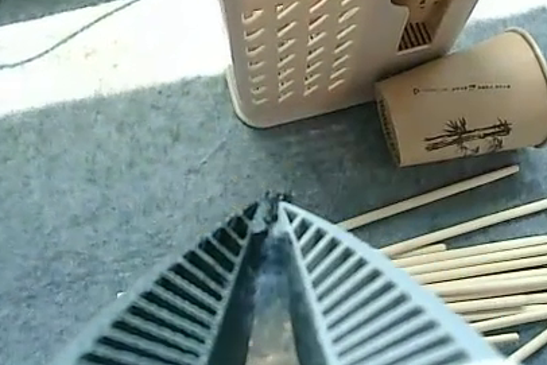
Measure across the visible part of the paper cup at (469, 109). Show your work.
Actual size ≈ 5.9 cm
Edge pixels: (451, 54), (484, 152)
Size in the image = √((484 − 451)² + (152 − 54)²) = 103 px
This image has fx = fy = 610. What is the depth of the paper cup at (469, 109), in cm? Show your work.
Distance from the camera = focal length × actual size ÷ size in the image = 610 × 5.9 ÷ 103 = 34.9 cm
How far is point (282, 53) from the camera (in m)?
0.308
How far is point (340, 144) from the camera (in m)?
0.386
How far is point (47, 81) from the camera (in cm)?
39.9
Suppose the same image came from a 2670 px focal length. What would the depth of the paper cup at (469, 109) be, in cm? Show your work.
Distance from the camera = focal length × actual size ÷ size in the image = 2670 × 5.9 ÷ 103 = 152.9 cm
